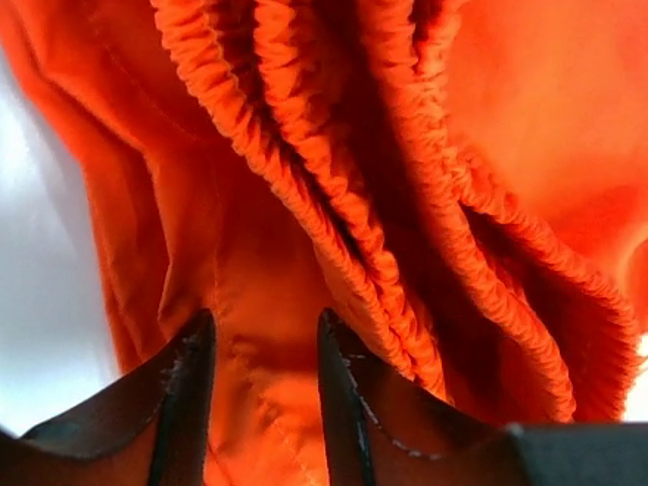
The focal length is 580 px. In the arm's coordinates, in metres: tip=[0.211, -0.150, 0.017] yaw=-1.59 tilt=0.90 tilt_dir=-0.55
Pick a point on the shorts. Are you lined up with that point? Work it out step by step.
Shorts: at (501, 71)
Where the gripper would land, going straight down: (263, 316)
Offset right in the picture ≈ 0.060 m
Offset up in the picture ≈ 0.063 m
Picture right, in the arm's axes = (cos(yaw), sin(yaw)) = (cos(-1.59), sin(-1.59)) = (-0.019, -1.000)
Picture up, in the arm's axes = (-sin(yaw), cos(yaw)) = (1.000, -0.019)
Move = offset right × picture right + offset up × picture up = 0.060 × (-0.019, -1.000) + 0.063 × (1.000, -0.019) = (0.062, -0.061) m
Goal = tip + move = (0.211, -0.150) + (0.062, -0.061) = (0.273, -0.211) m
Length of the move = √(0.062² + (-0.061)²) = 0.087 m
Lined up (within 0.02 m)? 0.087 ≥ 0.02, so no
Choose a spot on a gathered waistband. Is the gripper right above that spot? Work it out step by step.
Gathered waistband: at (421, 130)
Where the gripper would land, going straight down: (263, 316)
Offset right in the picture ≈ 0.013 m
Offset up in the picture ≈ 0.045 m
Picture right, in the arm's axes = (cos(yaw), sin(yaw)) = (cos(-1.59), sin(-1.59)) = (-0.019, -1.000)
Picture up, in the arm's axes = (-sin(yaw), cos(yaw)) = (1.000, -0.019)
Move = offset right × picture right + offset up × picture up = 0.013 × (-0.019, -1.000) + 0.045 × (1.000, -0.019) = (0.045, -0.014) m
Goal = tip + move = (0.211, -0.150) + (0.045, -0.014) = (0.256, -0.164) m
Length of the move = √(0.045² + (-0.014)²) = 0.047 m
Lined up (within 0.02 m)? 0.047 ≥ 0.02, so no
